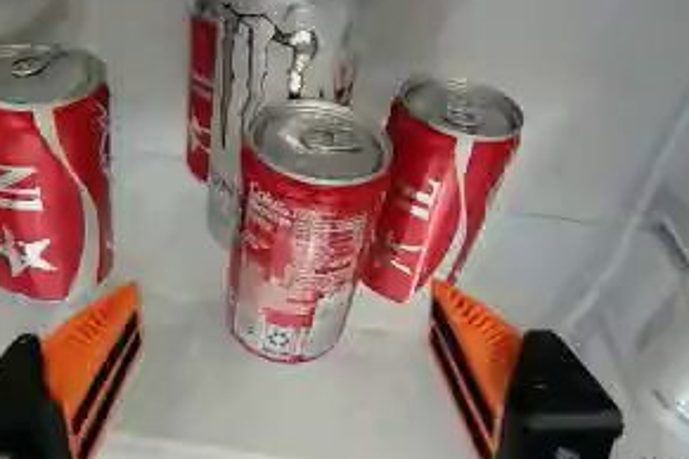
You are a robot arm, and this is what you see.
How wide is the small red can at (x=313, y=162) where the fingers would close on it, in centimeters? 4.9
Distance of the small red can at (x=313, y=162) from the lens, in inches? 8.0
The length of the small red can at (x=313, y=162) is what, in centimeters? 10.9
